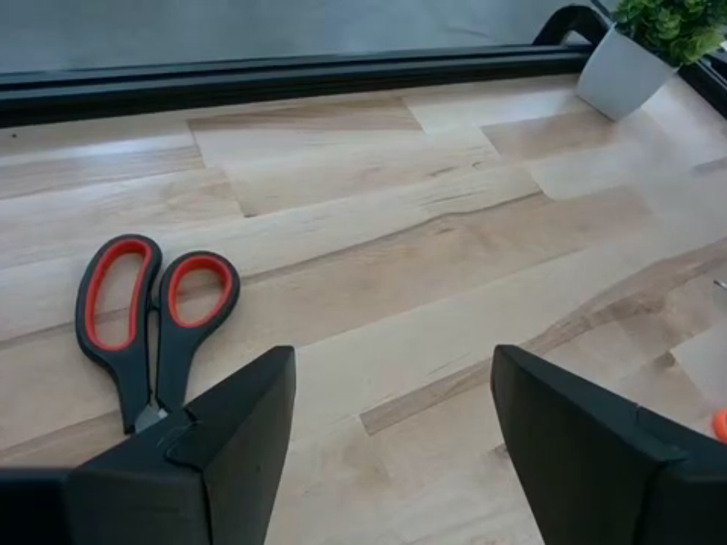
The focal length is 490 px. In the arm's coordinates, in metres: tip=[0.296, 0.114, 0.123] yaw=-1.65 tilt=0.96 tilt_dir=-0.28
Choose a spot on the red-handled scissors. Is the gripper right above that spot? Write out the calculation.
Red-handled scissors: at (724, 416)
Where the gripper would land: (292, 483)
Error right in the image ~ 0.275 m
Error up in the image ~ 0.053 m
Image right, in the arm's axes = (cos(yaw), sin(yaw)) = (cos(-1.65), sin(-1.65)) = (-0.079, -0.997)
Image up, in the arm's axes = (-sin(yaw), cos(yaw)) = (0.997, -0.079)
Move = error right * image right + error up * image up = 0.275 * (-0.079, -0.997) + 0.053 * (0.997, -0.079) = (0.031, -0.278) m
Goal = tip + move = (0.296, 0.114) + (0.031, -0.278) = (0.327, -0.164) m
Length of the move = sqrt(0.031**2 + (-0.278)**2) = 0.280 m
Lined up (within 0.02 m)? 0.280 >= 0.02, so no
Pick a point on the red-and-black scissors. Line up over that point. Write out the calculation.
Red-and-black scissors: at (122, 357)
Where the gripper would land: (292, 483)
Error right in the image ~ -0.083 m
Error up in the image ~ 0.048 m
Image right, in the arm's axes = (cos(yaw), sin(yaw)) = (cos(-1.65), sin(-1.65)) = (-0.079, -0.997)
Image up, in the arm's axes = (-sin(yaw), cos(yaw)) = (0.997, -0.079)
Move = error right * image right + error up * image up = -0.083 * (-0.079, -0.997) + 0.048 * (0.997, -0.079) = (0.054, 0.079) m
Goal = tip + move = (0.296, 0.114) + (0.054, 0.079) = (0.350, 0.193) m
Length of the move = sqrt(0.054**2 + 0.079**2) = 0.096 m
Lined up before moving (within 0.02 m)? 0.096 >= 0.02, so no
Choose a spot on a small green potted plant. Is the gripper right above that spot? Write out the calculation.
Small green potted plant: at (668, 31)
Where the gripper would land: (292, 483)
Error right in the image ~ 0.271 m
Error up in the image ~ 0.343 m
Image right, in the arm's axes = (cos(yaw), sin(yaw)) = (cos(-1.65), sin(-1.65)) = (-0.079, -0.997)
Image up, in the arm's axes = (-sin(yaw), cos(yaw)) = (0.997, -0.079)
Move = error right * image right + error up * image up = 0.271 * (-0.079, -0.997) + 0.343 * (0.997, -0.079) = (0.321, -0.297) m
Goal = tip + move = (0.296, 0.114) + (0.321, -0.297) = (0.617, -0.183) m
Length of the move = sqrt(0.321**2 + (-0.297)**2) = 0.437 m
Lined up (within 0.02 m)? 0.437 >= 0.02, so no
